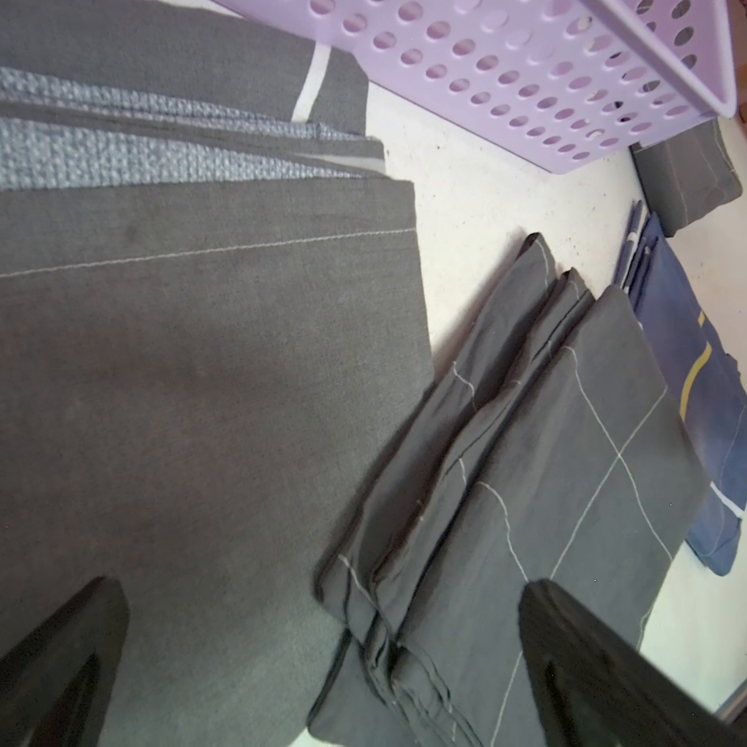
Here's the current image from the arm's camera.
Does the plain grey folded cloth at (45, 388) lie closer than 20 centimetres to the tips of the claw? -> Yes
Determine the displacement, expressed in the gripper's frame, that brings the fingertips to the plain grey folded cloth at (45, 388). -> Left 7.6 centimetres / up 3.0 centimetres / forward 3.9 centimetres
